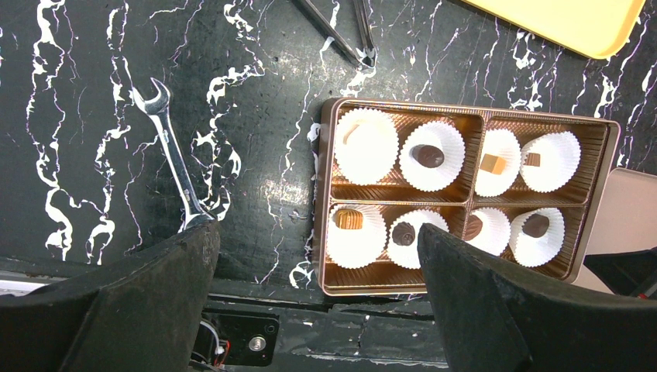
Relative to the camera, point [420, 35] sits at a depth of 35.4 centimeters.
The straight-line distance between point [249, 196] and point [321, 49] is 17.0 centimeters.
Measured from the camera, point [311, 101] is 35.1 centimeters away.
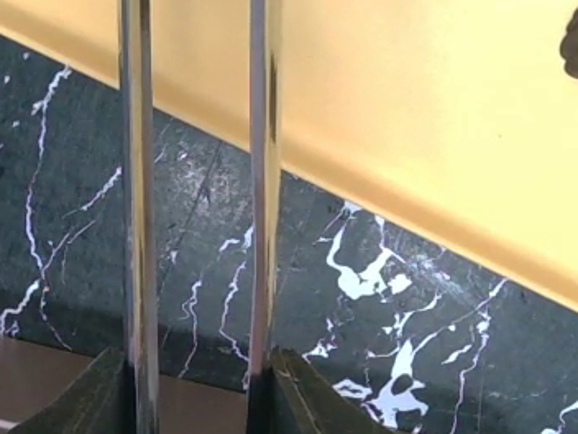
Relative to the camera, point [314, 380] sits at a depth of 11.8 centimeters.
The straight-line distance between point [314, 380] and point [40, 380] is 16.0 centimeters.
Measured from the camera, point [373, 316] is 25.8 centimeters away.
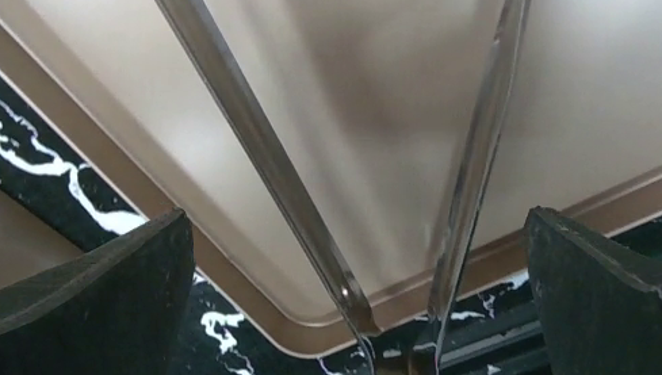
Relative to the camera, point [35, 240] sits at a depth of 22.3 centimeters.
The straight-line distance between point [544, 108] and point [489, 270] is 6.4 centimeters.
Measured from the camera, point [325, 84] is 17.9 centimeters away.
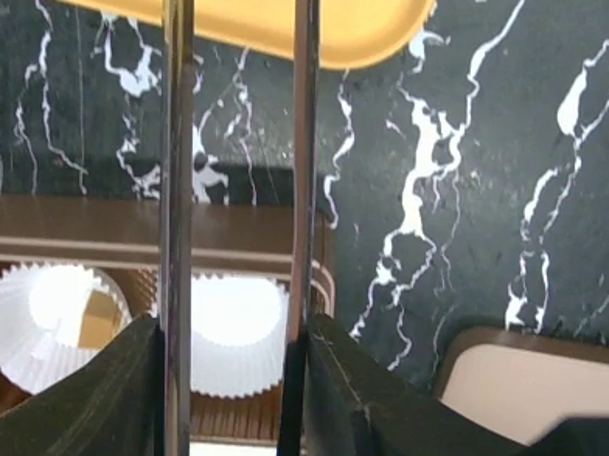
Relative to the camera, point [129, 279] sits at a depth of 30.0 centimeters.
The straight-line distance between point [50, 307] and point [260, 13] is 16.7 centimeters.
Measured from the camera, point [525, 428] is 36.1 centimeters away.
